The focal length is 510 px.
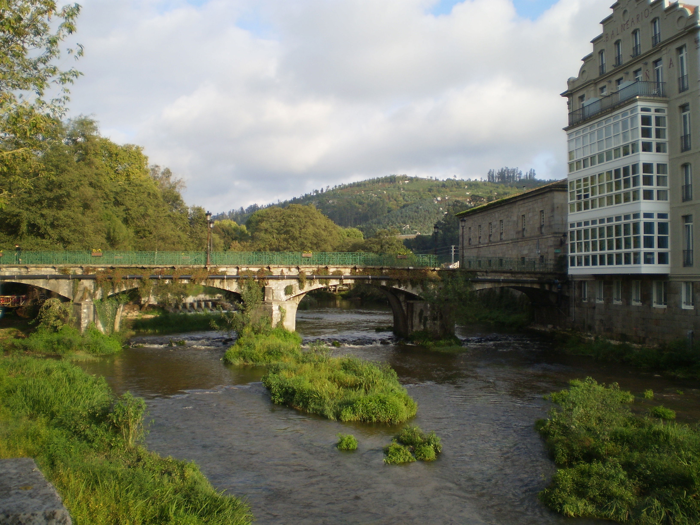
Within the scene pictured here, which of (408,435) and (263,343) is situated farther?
(263,343)

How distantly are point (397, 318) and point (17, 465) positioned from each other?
33759 millimetres

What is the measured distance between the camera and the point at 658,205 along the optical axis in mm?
26438

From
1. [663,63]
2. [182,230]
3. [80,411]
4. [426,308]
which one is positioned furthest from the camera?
[182,230]

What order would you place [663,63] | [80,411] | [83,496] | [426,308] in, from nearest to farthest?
[83,496] → [80,411] → [663,63] → [426,308]

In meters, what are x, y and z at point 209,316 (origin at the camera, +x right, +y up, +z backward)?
(-12.37, -4.74, -44.75)

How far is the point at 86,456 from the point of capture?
10.5m

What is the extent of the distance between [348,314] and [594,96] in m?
31.1

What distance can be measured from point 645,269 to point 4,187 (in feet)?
119

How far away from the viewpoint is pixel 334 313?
5631cm

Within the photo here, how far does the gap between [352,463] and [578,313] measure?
27046 millimetres

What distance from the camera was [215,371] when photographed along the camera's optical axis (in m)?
24.7

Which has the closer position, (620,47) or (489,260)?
(620,47)

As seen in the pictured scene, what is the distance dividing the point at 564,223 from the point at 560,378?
60.9 feet

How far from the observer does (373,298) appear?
238 ft

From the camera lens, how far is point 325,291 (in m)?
76.0

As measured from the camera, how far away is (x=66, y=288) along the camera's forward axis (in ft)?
102

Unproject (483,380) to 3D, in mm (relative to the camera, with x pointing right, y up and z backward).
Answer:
(6150, -5438, -23453)

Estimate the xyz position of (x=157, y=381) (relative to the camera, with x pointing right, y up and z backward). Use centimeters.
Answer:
(-847, -522, -2234)

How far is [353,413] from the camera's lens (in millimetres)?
16875

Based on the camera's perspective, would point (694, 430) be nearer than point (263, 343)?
Yes

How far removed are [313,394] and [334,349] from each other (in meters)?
13.2

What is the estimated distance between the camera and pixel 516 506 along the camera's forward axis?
432 inches
